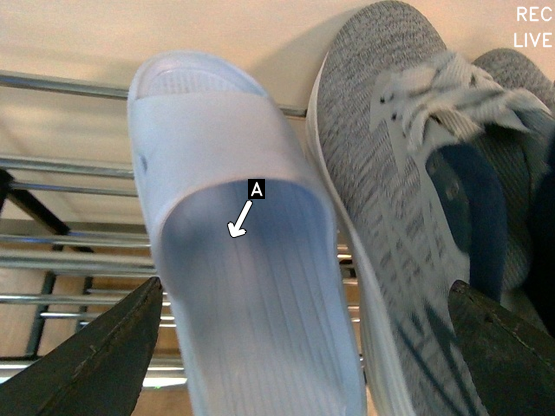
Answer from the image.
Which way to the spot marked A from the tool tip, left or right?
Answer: left
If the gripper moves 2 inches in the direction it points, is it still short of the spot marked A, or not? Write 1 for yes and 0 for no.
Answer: 1
